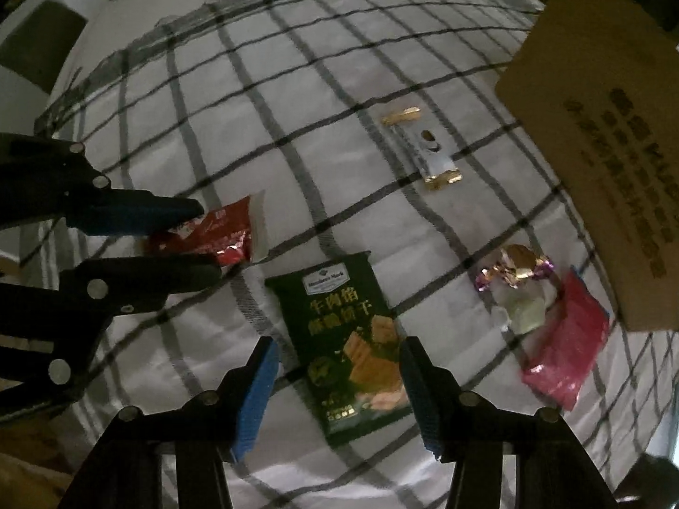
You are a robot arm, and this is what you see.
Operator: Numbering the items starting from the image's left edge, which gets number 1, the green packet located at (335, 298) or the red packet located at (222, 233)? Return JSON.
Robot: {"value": "the red packet"}
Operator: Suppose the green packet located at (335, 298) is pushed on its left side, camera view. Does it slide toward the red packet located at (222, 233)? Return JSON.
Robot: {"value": "no"}
